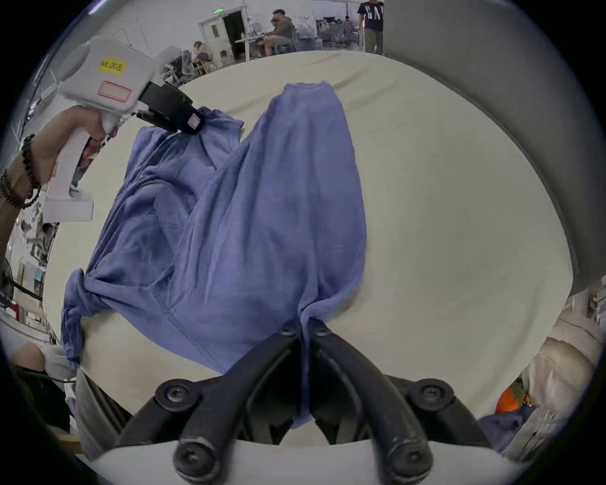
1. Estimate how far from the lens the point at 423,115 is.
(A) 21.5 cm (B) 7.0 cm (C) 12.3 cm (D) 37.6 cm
(A) 21.5 cm
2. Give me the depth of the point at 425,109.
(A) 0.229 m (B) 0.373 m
(A) 0.229 m
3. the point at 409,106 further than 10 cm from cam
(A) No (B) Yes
(B) Yes
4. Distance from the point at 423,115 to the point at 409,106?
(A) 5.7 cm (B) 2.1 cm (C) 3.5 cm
(C) 3.5 cm
